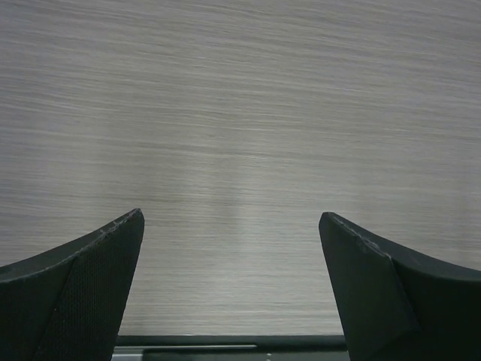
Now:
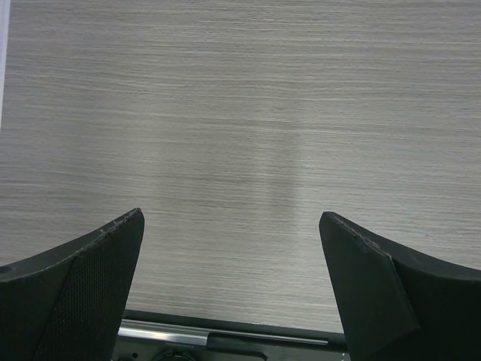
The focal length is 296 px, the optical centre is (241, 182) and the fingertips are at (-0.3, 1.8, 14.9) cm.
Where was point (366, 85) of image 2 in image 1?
[283, 118]
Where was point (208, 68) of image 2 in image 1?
[144, 96]
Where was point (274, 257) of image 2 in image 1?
[207, 270]
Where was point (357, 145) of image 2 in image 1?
[278, 169]
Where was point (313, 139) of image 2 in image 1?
[240, 163]
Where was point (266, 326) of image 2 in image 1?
[199, 336]
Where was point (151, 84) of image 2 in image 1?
[86, 107]
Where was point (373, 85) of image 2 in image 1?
[290, 119]
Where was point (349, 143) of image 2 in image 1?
[271, 167]
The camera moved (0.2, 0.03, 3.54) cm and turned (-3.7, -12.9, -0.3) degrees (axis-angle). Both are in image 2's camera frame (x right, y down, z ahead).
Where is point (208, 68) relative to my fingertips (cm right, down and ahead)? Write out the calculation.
Same point in image 1: (144, 96)
Lens distortion: small
Corrected for the turn = (144, 96) rotated by (3.7, 12.9, 0.3) degrees = (213, 79)
Disparity in y = 79 - 68 = 11 px
Pixels from centre = 79 - 182 = -103 px
Depth = (focal length * move down - pixels from centre * move ahead) / disparity = (296 * 0.03 - (-103) * 3.54) / 11 = (8.88 - (-364.62)) / 11 = 373.5 / 11 = 34.0 cm
Right of the camera = (x - centre x) * depth / focal length = (208 - 241) * 34.0 / 296 = -3.8 cm
Down from the camera = (y - centre y) * depth / focal length = (68 - 182) * 34.0 / 296 = -13.1 cm
From the fingertips = (right, down, depth) - fingertips = (-3.8, -13.1, 34.0) - (-0.3, 1.8, 14.9) = (-3.5, -14.9, 19.1) cm
Would the fingertips close on that exact spot? no
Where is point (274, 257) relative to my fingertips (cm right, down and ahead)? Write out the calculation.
Same point in image 1: (207, 270)
Lens distortion: small
Corrected for the turn = (207, 270) rotated by (3.7, 12.9, 0.3) degrees = (274, 249)
Disparity in y = 249 - 257 = -8 px, too small to triangulate
Estimated depth ~ 33.3 cm
Right of the camera = (x - centre x) * depth / focal length = (274 - 241) * 33.3 / 296 = 3.7 cm
Down from the camera = (y - centre y) * depth / focal length = (257 - 182) * 33.3 / 296 = 8.4 cm
From the fingertips = (right, down, depth) - fingertips = (3.7, 8.4, 33.3) - (-0.3, 1.8, 14.9) = (4.0, 6.6, 18.4) cm
Would the fingertips close on that exact spot? no
